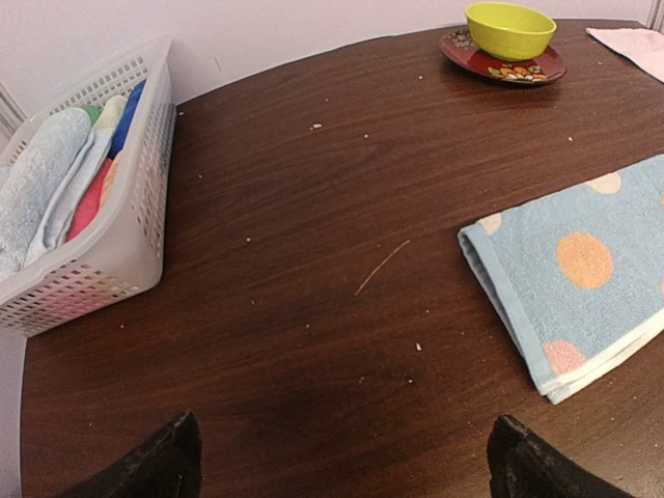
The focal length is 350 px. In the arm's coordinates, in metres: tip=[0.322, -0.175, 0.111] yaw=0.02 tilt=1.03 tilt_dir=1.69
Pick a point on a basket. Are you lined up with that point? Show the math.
Basket: at (111, 264)
Where the gripper would land if lowered straight down: (371, 453)
Error right in the picture ~ -0.162 m
Error up in the picture ~ 0.098 m
Picture right, in the arm's axes = (cos(yaw), sin(yaw)) = (cos(0.02), sin(0.02)) = (1.000, 0.020)
Picture up, in the arm's axes = (-sin(yaw), cos(yaw)) = (-0.020, 1.000)
Move = error right * picture right + error up * picture up = -0.162 * (1.000, 0.020) + 0.098 * (-0.020, 1.000) = (-0.164, 0.095) m
Target = tip + move = (0.322, -0.175) + (-0.164, 0.095) = (0.158, -0.080) m
Distance to move = sqrt((-0.164)**2 + 0.095**2) = 0.190 m
Lined up (within 0.02 m)? 0.190 >= 0.02, so no
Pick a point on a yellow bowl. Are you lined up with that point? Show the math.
Yellow bowl: at (513, 31)
Where the gripper would land if lowered straight down: (371, 453)
Error right in the picture ~ 0.177 m
Error up in the picture ~ 0.356 m
Picture right, in the arm's axes = (cos(yaw), sin(yaw)) = (cos(0.02), sin(0.02)) = (1.000, 0.020)
Picture up, in the arm's axes = (-sin(yaw), cos(yaw)) = (-0.020, 1.000)
Move = error right * picture right + error up * picture up = 0.177 * (1.000, 0.020) + 0.356 * (-0.020, 1.000) = (0.170, 0.360) m
Target = tip + move = (0.322, -0.175) + (0.170, 0.360) = (0.492, 0.185) m
Distance to move = sqrt(0.170**2 + 0.360**2) = 0.398 m
Lined up (within 0.02 m)? 0.398 >= 0.02, so no
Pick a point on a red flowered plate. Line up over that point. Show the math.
Red flowered plate: at (547, 67)
Where the gripper would land if lowered straight down: (371, 453)
Error right in the picture ~ 0.234 m
Error up in the picture ~ 0.369 m
Picture right, in the arm's axes = (cos(yaw), sin(yaw)) = (cos(0.02), sin(0.02)) = (1.000, 0.020)
Picture up, in the arm's axes = (-sin(yaw), cos(yaw)) = (-0.020, 1.000)
Move = error right * picture right + error up * picture up = 0.234 * (1.000, 0.020) + 0.369 * (-0.020, 1.000) = (0.227, 0.374) m
Target = tip + move = (0.322, -0.175) + (0.227, 0.374) = (0.549, 0.199) m
Distance to move = sqrt(0.227**2 + 0.374**2) = 0.437 m
Lined up to begin with (within 0.02 m)? 0.437 >= 0.02, so no
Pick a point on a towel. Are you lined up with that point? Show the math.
Towel: at (568, 264)
Where the gripper would land if lowered straight down: (371, 453)
Error right in the picture ~ 0.139 m
Error up in the picture ~ 0.104 m
Picture right, in the arm's axes = (cos(yaw), sin(yaw)) = (cos(0.02), sin(0.02)) = (1.000, 0.020)
Picture up, in the arm's axes = (-sin(yaw), cos(yaw)) = (-0.020, 1.000)
Move = error right * picture right + error up * picture up = 0.139 * (1.000, 0.020) + 0.104 * (-0.020, 1.000) = (0.137, 0.107) m
Target = tip + move = (0.322, -0.175) + (0.137, 0.107) = (0.459, -0.068) m
Distance to move = sqrt(0.137**2 + 0.107**2) = 0.174 m
Lined up (within 0.02 m)? 0.174 >= 0.02, so no
